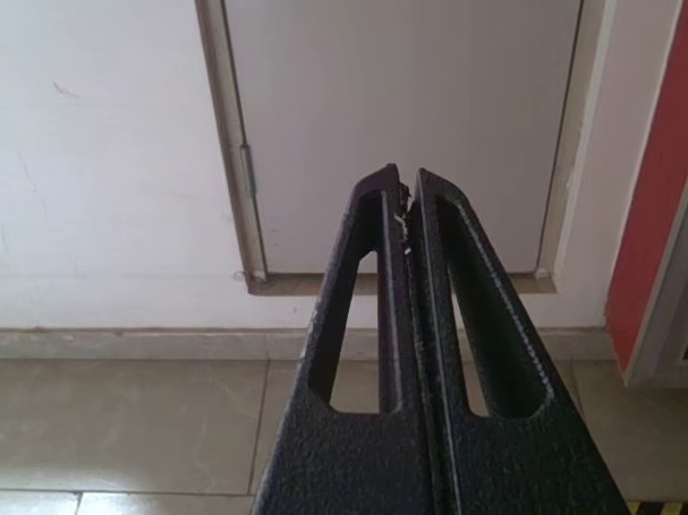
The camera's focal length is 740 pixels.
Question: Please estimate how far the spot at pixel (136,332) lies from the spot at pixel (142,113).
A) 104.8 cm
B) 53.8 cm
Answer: B

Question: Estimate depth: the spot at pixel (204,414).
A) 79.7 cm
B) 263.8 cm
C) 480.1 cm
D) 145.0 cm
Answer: D

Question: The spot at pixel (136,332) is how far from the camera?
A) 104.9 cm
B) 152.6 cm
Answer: B

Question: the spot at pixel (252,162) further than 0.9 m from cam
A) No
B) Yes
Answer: B

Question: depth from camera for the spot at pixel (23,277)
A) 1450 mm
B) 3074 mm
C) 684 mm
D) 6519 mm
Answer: A

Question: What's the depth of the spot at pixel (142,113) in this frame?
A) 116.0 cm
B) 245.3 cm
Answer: A

